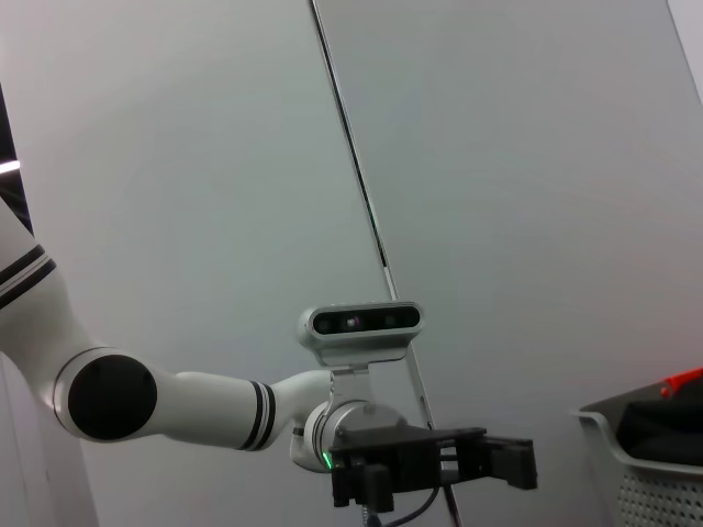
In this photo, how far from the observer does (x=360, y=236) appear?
657mm

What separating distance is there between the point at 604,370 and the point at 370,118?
1.121 feet

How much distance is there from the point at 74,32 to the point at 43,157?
0.130 m

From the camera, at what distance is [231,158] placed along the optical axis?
655 mm

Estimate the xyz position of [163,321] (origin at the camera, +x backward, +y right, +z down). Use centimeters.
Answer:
(-63.1, -18.5, 5.3)

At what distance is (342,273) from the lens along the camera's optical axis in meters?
0.651

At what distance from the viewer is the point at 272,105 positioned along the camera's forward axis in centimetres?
66.5

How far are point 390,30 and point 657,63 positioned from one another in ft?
0.929

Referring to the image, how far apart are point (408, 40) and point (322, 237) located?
0.731 feet

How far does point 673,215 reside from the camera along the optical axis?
68.6 centimetres

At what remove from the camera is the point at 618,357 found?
663mm

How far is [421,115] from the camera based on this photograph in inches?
26.60

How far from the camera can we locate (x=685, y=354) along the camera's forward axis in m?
0.669

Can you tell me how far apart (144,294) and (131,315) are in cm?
2.3

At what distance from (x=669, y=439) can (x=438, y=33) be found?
17.36 inches

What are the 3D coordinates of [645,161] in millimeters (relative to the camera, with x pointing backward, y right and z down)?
(-690, 295, -106)

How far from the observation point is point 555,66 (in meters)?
0.693

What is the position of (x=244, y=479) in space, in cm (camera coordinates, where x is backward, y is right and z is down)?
(-62.8, -10.7, 20.1)
